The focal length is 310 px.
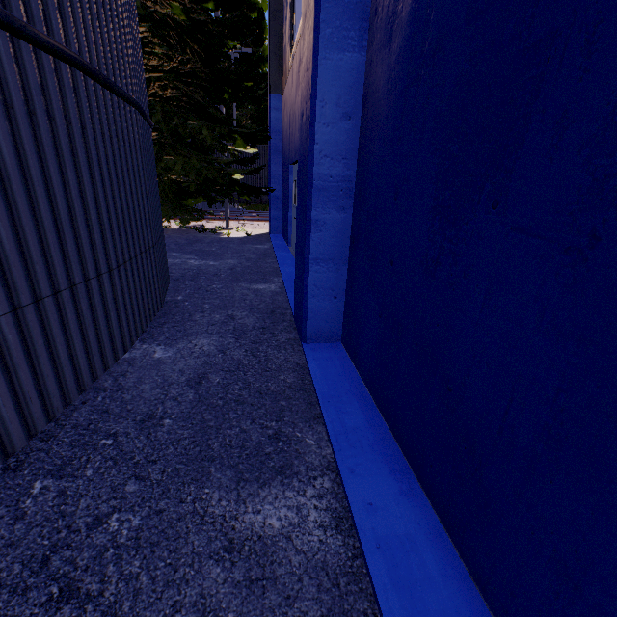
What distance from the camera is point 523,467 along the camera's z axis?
48.5 inches

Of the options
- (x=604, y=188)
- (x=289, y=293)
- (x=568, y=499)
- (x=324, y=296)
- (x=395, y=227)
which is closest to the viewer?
(x=604, y=188)

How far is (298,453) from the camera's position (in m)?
2.31

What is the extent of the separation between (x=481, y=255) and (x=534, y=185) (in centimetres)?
36

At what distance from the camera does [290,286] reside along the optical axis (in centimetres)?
611

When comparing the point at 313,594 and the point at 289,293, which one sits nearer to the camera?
the point at 313,594

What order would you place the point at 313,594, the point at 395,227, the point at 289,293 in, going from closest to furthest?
the point at 313,594 → the point at 395,227 → the point at 289,293

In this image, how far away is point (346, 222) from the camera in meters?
3.40

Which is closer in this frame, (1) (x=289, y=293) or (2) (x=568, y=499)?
(2) (x=568, y=499)

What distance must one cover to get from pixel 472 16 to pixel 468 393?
5.99ft

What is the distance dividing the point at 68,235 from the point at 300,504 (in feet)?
9.18

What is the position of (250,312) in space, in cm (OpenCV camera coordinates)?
(-92, 7, 487)

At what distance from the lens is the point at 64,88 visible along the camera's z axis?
99.0 inches

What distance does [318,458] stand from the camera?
2273 millimetres

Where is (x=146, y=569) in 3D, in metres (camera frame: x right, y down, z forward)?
(-0.83, 1.33, 1.57)

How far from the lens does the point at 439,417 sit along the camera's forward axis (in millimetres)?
1811

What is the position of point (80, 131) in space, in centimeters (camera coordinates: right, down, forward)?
(-200, -156, 271)

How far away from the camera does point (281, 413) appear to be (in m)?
2.72

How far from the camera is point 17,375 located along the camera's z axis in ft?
7.19

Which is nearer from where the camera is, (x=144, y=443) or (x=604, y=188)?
(x=604, y=188)

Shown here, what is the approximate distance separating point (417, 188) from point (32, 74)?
2854 mm

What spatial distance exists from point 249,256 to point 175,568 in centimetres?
783

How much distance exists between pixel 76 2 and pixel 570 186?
3.99 metres
